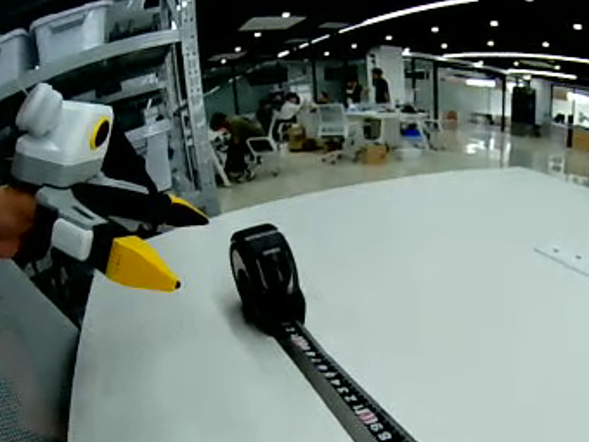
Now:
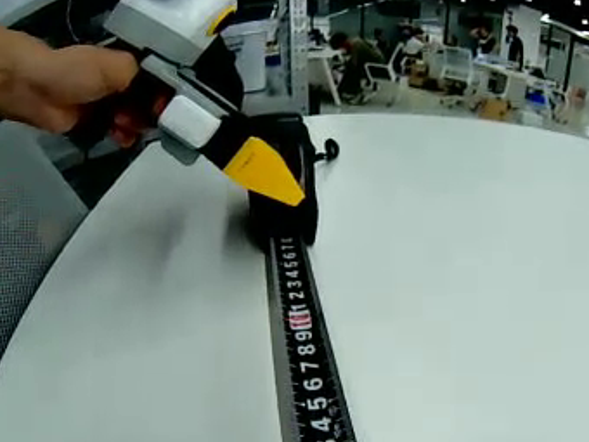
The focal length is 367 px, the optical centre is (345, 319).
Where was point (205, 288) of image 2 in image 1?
[235, 365]
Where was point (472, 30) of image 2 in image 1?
[340, 83]
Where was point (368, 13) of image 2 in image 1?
[239, 85]
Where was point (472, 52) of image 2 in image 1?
[343, 105]
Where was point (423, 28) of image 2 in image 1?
[293, 90]
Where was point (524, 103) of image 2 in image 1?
[400, 140]
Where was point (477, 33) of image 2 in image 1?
[345, 85]
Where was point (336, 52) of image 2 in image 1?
[217, 133]
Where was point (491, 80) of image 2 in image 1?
[365, 127]
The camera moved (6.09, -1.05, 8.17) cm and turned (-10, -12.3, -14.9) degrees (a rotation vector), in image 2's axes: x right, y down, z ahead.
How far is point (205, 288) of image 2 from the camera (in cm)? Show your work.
Same point in image 1: (235, 365)
Lens distortion: too large to triangulate
Depth by eye ~ 21.7 cm
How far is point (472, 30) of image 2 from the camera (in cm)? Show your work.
Same point in image 1: (340, 83)
Lens distortion: too large to triangulate
Depth by eye ~ 381.3 cm
